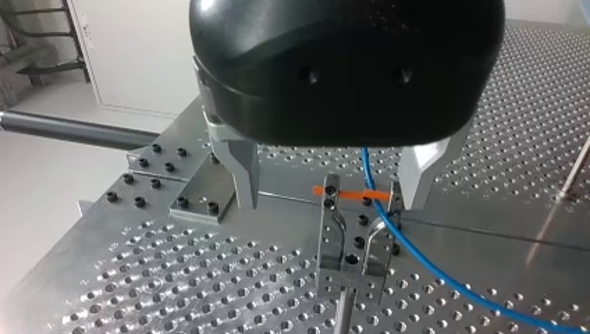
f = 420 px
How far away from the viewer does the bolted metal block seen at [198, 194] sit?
41.4 centimetres or so.
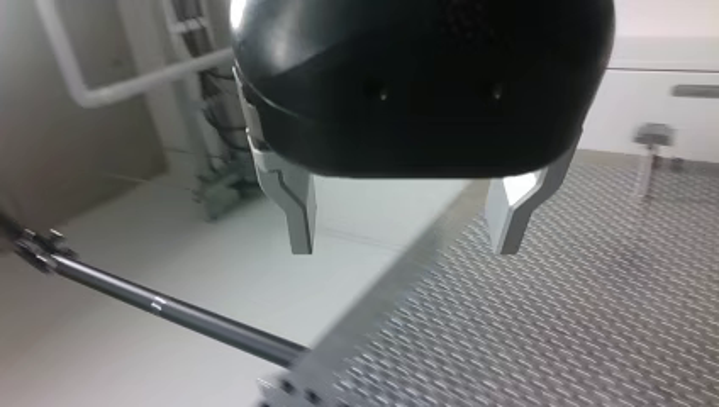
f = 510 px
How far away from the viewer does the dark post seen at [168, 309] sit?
67.3 centimetres or so.
